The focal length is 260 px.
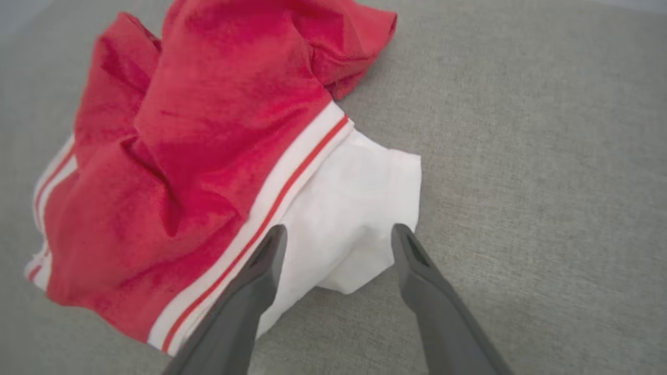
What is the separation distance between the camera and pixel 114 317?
12.9 centimetres

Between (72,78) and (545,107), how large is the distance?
0.42 metres

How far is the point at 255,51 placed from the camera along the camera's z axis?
0.13m

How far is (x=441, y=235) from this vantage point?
14.3 centimetres

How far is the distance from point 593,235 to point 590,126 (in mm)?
74

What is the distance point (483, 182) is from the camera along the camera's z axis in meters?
0.15

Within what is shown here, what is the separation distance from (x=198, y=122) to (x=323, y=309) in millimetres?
116

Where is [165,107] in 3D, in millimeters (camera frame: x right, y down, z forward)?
(-79, -38, 120)

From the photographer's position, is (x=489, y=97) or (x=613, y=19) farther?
(x=613, y=19)

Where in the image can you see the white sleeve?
(349, 208)

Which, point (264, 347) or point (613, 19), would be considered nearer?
point (264, 347)

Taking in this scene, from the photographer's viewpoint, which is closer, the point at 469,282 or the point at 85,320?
the point at 469,282

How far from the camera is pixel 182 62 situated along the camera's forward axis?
0.12 m

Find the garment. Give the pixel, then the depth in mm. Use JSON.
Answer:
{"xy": [208, 129], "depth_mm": 125}

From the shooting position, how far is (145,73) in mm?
139

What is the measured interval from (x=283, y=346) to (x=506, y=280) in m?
0.12

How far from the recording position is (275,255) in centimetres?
9.1

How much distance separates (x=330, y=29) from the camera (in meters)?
0.15

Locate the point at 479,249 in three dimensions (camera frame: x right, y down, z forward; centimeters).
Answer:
(7.9, 3.4, 13.8)
